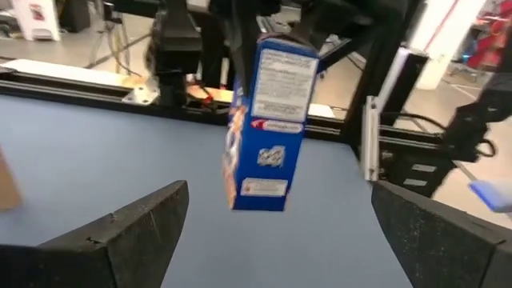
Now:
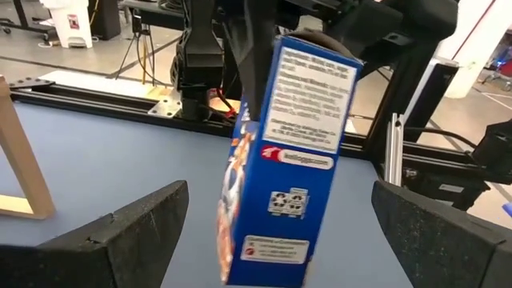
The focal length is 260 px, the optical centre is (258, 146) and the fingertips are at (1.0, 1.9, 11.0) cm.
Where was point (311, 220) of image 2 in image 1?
[287, 168]
